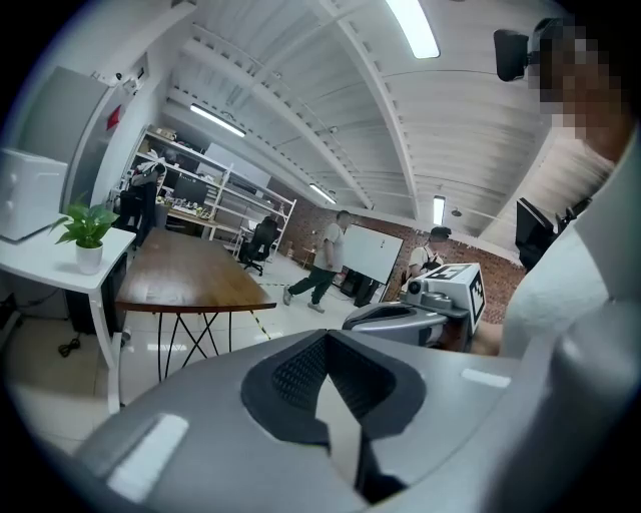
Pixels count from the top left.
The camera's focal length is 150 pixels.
[request] Tell me the distance from the viewpoint to the spot at (257,212). (Unit: centimetres)
[reply] I'd say 485 cm.
[request] How far is the spot at (217,284) from where the picture was taken? (Unit: centimetres)
[reply] Estimated at 61 cm.
[request] Tell me whether the spot at (357,144) is closer to the camera than the spot at (260,280). (yes/no)
[reply] Yes
[request] Please tell me whether the spot at (453,186) or the spot at (290,164) is farther from the camera.
[reply] The spot at (290,164), I'd say.
